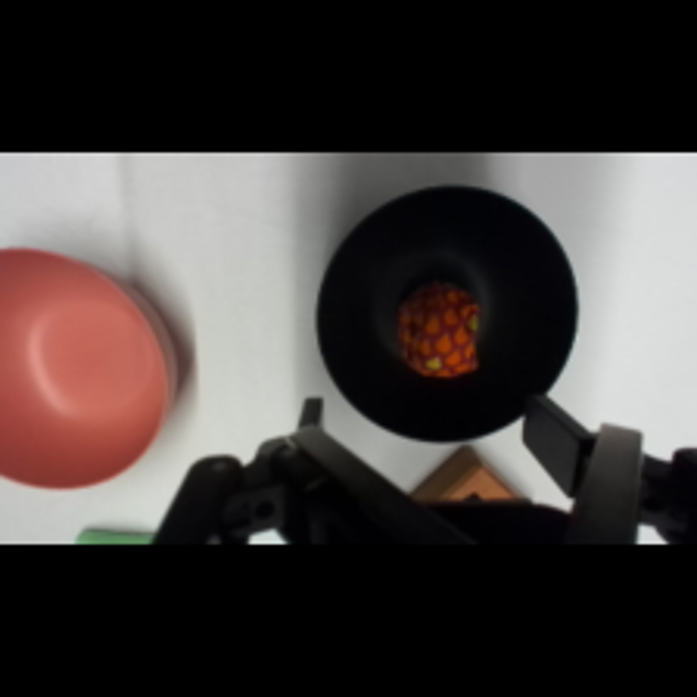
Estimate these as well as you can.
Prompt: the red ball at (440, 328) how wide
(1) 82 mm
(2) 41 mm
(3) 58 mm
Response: 3

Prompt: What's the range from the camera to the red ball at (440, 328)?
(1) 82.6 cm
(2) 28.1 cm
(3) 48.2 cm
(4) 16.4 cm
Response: 2

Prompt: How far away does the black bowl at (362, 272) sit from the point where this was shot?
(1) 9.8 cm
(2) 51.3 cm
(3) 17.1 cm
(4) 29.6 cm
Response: 4

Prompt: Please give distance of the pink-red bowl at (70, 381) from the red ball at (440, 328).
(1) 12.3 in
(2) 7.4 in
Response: 1

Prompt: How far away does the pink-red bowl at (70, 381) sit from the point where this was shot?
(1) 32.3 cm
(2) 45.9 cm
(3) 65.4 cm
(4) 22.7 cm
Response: 1

